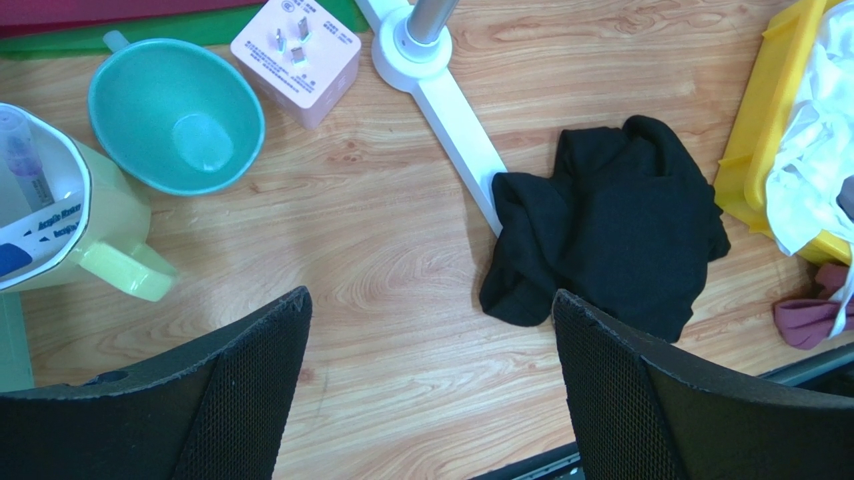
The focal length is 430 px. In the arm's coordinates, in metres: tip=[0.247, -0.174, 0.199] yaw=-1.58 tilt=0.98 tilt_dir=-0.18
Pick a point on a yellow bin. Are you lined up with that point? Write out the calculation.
Yellow bin: pixel (761, 110)
Where the gripper would land if lowered vertically: (370, 289)
Gap right in the picture ≈ 0.349 m
Gap up in the picture ≈ 0.168 m
Picture right, in the arm's axes = (cos(yaw), sin(yaw)) = (cos(-1.58), sin(-1.58)) = (-0.009, -1.000)
Picture up, in the arm's axes = (-sin(yaw), cos(yaw)) = (1.000, -0.009)
Move = gap right × picture right + gap up × picture up = 0.349 × (-0.009, -1.000) + 0.168 × (1.000, -0.009) = (0.165, -0.351) m
Goal = tip + move = (0.247, -0.174) + (0.165, -0.351) = (0.412, -0.525) m
Distance to move = √(0.165² + (-0.351)²) = 0.388 m
Lined up (within 0.02 m)? 0.388 ≥ 0.02, so no
